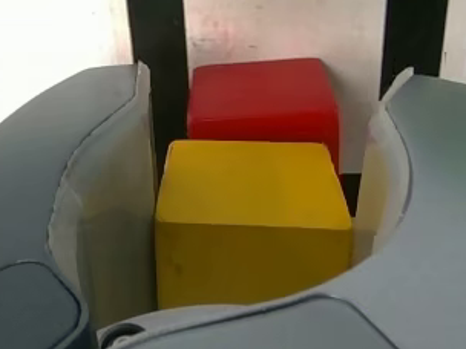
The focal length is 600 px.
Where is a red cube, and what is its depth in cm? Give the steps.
Location: (250, 101)
Opposite edges: (189, 106), (338, 115)
Size in the image = sqrt((338 - 189)^2 + (115 - 106)^2) = 149 px
Actual size: about 4.0 cm
Depth = focal length * actual size / size in the image = 600 * 4.0 / 149 = 16.1 cm
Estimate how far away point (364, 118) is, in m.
0.200
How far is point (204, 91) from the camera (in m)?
0.178
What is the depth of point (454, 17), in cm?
18.1
